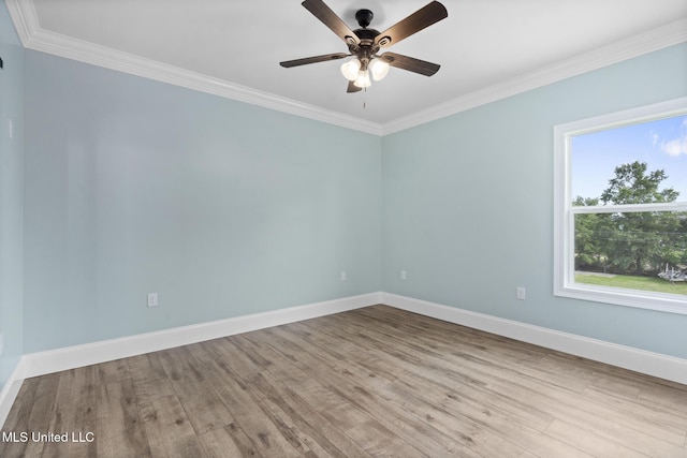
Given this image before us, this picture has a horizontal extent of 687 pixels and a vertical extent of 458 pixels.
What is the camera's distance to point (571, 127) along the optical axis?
9.43ft

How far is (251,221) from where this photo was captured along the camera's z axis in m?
3.54

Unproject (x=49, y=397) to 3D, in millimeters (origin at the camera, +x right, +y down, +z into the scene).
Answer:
(-1982, 1138, 2119)

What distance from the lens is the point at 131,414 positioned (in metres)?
1.94

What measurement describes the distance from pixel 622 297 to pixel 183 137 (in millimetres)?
4187

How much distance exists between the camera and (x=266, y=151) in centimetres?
366

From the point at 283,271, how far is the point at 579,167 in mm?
3234

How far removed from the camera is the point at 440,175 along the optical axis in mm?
3990

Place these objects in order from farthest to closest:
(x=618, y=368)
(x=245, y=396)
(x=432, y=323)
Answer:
(x=432, y=323) > (x=618, y=368) > (x=245, y=396)

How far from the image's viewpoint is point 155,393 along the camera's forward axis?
7.21ft

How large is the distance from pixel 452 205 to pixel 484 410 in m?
2.40

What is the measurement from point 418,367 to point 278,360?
1187mm

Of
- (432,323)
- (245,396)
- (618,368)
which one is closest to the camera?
(245,396)

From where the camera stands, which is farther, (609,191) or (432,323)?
(432,323)

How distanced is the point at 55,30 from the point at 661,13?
4.45m

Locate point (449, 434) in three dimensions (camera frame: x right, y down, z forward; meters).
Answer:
(0.59, 1.16, 1.76)

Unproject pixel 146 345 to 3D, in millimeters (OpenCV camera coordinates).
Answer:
(-1801, 1070, 2869)

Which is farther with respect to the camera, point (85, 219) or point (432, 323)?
point (432, 323)

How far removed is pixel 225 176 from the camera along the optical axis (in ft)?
11.0

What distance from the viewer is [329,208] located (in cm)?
423

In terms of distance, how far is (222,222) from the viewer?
3.33 m

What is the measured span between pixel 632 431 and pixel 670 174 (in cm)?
197

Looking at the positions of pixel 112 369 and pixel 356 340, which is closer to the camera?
pixel 112 369
